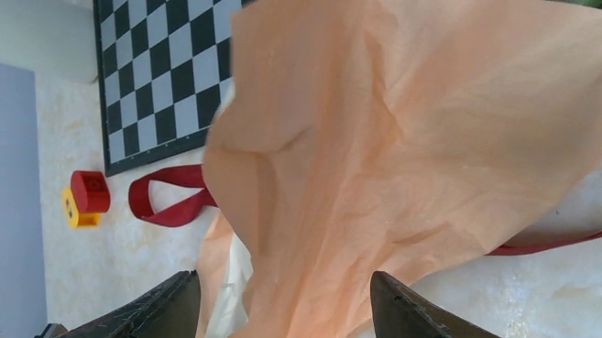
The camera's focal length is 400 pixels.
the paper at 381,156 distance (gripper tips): 13 cm.
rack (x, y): Rack not found.
